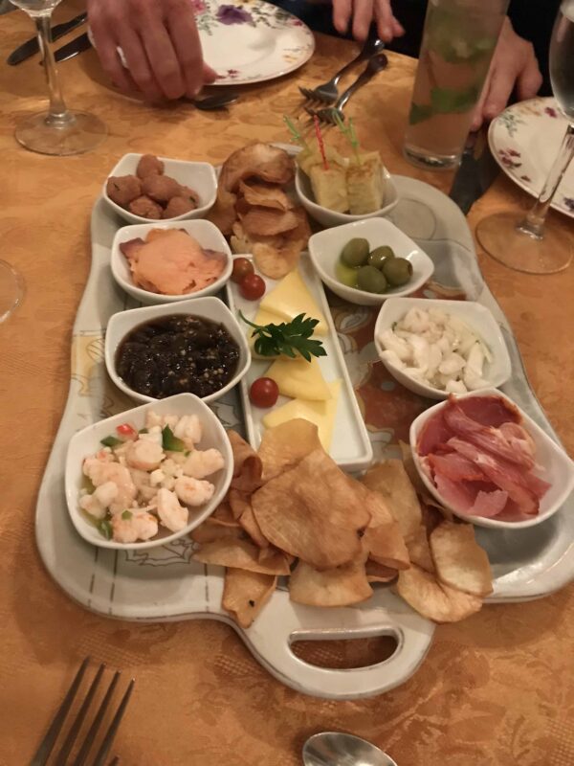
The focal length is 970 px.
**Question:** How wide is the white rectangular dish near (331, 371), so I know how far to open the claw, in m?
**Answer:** 0.09 metres

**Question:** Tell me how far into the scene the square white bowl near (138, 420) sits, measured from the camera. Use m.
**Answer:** 0.69 metres

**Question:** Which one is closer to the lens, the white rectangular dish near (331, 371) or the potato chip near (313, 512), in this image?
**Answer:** The potato chip

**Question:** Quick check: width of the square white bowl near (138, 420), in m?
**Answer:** 0.09 metres

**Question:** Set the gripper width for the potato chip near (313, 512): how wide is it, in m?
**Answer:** 0.07 metres

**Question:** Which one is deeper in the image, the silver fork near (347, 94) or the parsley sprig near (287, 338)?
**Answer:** The silver fork

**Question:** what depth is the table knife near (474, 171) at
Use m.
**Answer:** 0.98 metres

